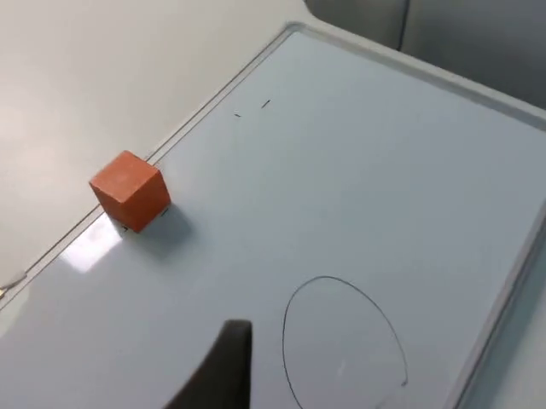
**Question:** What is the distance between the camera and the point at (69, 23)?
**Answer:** 0.735 m.

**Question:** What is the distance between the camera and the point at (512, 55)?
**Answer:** 0.665 m.

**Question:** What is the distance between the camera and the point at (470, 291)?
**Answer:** 0.475 m.

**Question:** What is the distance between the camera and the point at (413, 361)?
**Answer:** 0.440 m.

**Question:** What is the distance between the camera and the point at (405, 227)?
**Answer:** 0.517 m.

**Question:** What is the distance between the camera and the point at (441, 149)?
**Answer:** 0.574 m.

